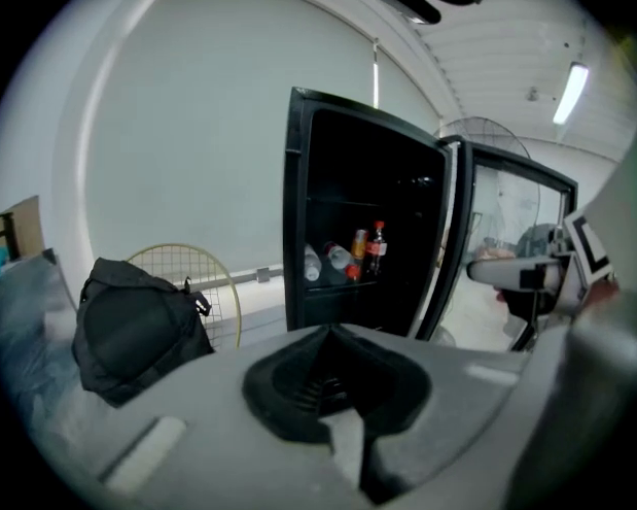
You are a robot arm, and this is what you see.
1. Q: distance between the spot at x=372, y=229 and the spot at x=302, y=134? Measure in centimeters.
Just about 44.5cm.
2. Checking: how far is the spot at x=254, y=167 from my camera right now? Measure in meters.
Around 0.683m.
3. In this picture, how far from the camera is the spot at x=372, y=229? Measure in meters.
0.560m from the camera.
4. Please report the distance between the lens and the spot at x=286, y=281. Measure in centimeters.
I'd estimate 24.8cm.
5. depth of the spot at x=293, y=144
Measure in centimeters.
It's 18.6cm away.
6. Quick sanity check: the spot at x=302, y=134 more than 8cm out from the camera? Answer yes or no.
yes
